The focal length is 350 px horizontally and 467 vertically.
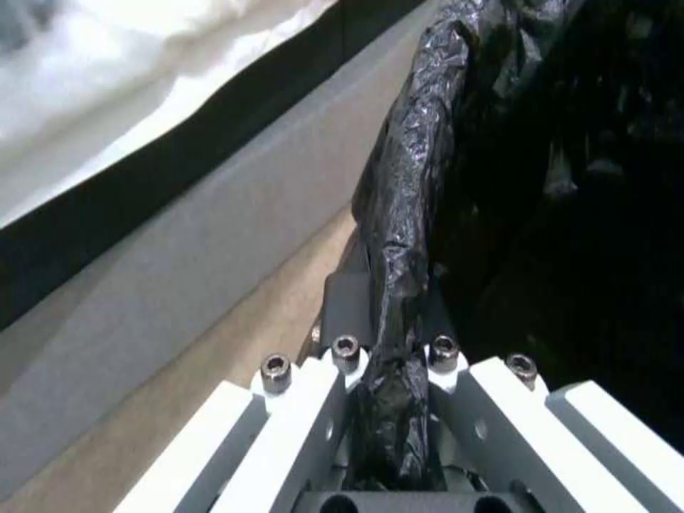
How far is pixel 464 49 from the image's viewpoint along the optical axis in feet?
0.416

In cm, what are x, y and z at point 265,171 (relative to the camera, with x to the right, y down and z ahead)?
(-10.7, -9.1, 47.9)

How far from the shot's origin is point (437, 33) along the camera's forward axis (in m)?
0.128

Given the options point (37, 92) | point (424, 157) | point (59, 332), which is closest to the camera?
point (424, 157)

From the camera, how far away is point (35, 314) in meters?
0.324

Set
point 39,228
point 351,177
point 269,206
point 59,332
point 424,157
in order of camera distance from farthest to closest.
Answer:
point 351,177, point 269,206, point 59,332, point 39,228, point 424,157

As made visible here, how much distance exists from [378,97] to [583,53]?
52.5cm

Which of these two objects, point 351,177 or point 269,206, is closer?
point 269,206

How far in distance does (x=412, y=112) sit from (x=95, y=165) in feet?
0.809

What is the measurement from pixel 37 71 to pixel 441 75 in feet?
0.720

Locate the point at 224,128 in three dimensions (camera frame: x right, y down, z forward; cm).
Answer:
(-13.8, -11.4, 40.5)

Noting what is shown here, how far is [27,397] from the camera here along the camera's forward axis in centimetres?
35.1

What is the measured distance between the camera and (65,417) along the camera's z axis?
393 mm

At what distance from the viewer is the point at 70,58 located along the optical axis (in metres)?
0.205

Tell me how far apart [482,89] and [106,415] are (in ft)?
1.636

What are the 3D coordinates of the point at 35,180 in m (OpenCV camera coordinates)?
(-0.199, -0.038, 0.225)

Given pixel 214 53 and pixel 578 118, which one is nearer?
pixel 578 118

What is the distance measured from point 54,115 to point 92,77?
28 millimetres

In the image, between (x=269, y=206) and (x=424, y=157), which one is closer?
(x=424, y=157)

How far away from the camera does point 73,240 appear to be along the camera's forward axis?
303mm

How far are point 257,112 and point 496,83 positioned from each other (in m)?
0.353

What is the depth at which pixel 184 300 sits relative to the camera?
451 mm

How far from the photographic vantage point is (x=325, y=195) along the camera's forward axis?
0.606m
